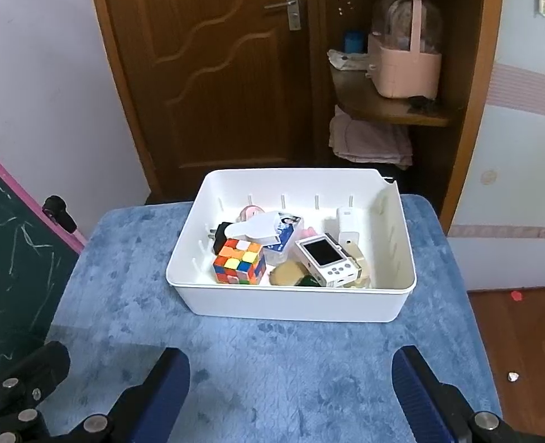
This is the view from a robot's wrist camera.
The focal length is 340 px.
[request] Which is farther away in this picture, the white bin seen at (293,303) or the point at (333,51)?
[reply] point at (333,51)
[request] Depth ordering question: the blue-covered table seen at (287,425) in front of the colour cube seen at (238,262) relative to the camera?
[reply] yes
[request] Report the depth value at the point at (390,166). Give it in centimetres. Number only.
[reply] 109.1
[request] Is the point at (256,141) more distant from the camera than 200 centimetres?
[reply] no
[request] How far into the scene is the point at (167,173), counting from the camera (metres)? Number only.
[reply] 1.644
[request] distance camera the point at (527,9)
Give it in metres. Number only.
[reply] 0.490
